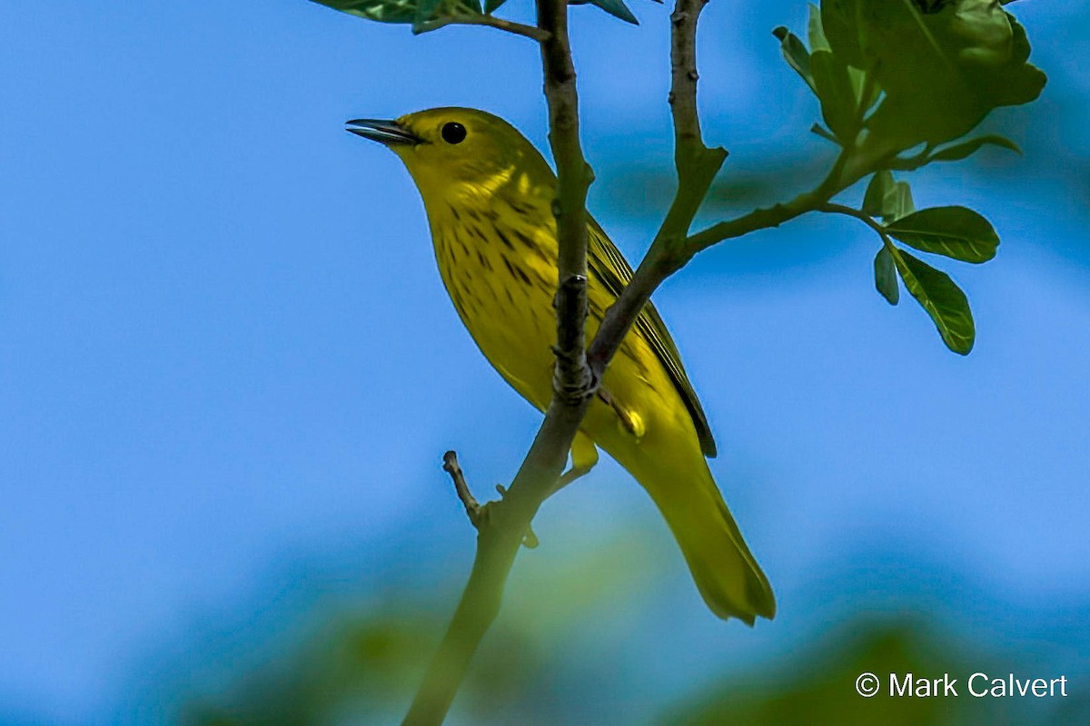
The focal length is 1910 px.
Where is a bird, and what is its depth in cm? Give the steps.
Location: (520, 328)
Edges: (415, 115), (773, 616)
Apparent span = √((773 - 415)² + (616 - 115)²) = 616 px
Physical span ≈ 11.5 cm
Depth = focal length · physical span / apparent span = 1910 · 11.5 / 616 = 35.7 cm
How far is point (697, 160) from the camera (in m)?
0.196
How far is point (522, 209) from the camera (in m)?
0.354
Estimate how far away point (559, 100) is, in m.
0.205
